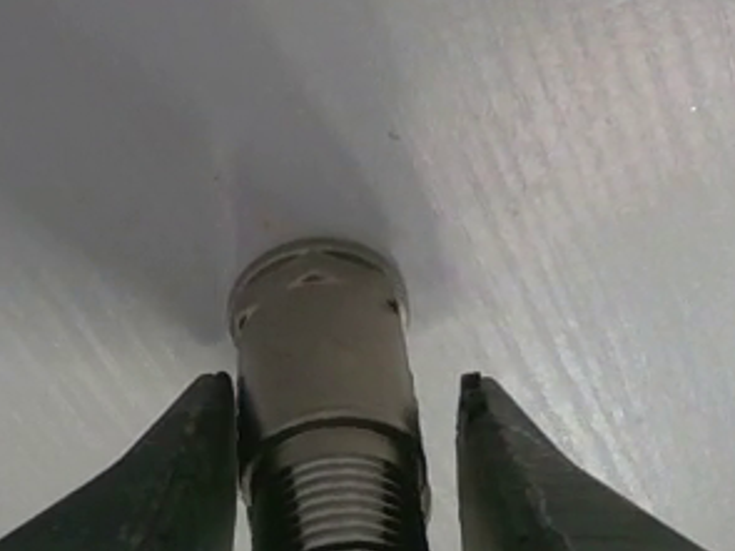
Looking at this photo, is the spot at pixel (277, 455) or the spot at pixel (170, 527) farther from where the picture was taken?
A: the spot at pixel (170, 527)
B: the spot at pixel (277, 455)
B

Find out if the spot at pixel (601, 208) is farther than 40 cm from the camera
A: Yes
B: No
B

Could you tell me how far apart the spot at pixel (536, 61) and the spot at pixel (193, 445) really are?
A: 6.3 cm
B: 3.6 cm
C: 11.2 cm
A

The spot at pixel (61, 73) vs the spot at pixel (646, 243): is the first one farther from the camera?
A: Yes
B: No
B

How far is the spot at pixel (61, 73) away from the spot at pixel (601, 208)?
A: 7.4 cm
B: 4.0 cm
A

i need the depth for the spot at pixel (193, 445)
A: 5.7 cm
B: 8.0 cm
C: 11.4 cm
C

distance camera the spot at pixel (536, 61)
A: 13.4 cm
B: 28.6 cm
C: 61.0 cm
A

